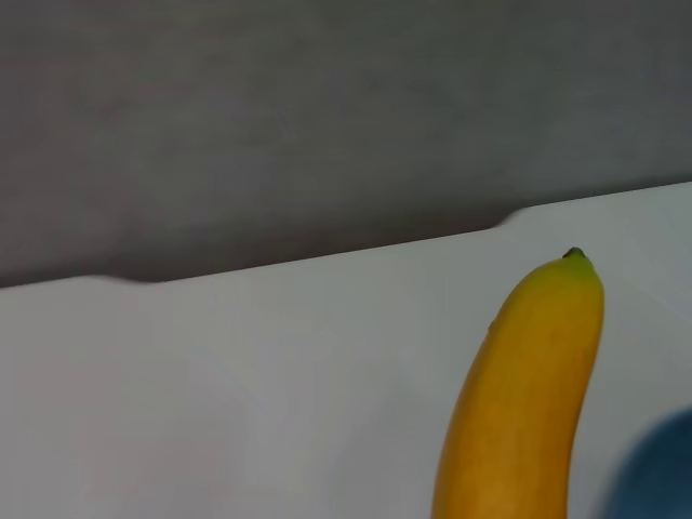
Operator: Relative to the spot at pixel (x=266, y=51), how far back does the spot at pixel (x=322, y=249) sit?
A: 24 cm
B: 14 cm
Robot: B
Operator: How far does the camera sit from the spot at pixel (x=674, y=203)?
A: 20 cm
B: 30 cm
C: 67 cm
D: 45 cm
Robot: C
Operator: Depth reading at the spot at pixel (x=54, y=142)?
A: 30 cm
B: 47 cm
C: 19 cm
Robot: B
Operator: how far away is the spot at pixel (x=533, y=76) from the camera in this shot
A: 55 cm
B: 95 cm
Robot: A
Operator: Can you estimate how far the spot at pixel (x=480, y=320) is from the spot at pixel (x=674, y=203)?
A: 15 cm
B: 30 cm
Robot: B
